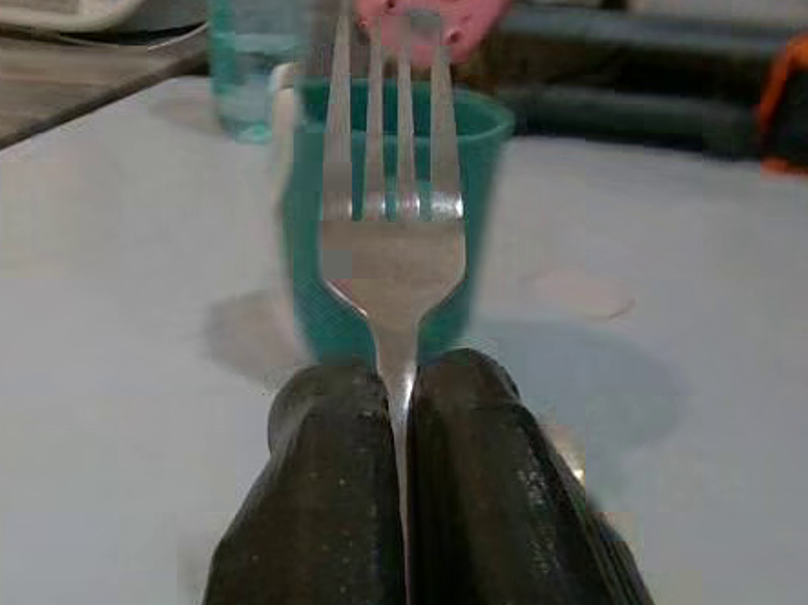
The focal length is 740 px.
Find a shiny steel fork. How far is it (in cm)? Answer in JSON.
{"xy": [394, 265], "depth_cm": 12.4}
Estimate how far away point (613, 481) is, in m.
0.227
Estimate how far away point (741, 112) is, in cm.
53.3
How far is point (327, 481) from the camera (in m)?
0.065
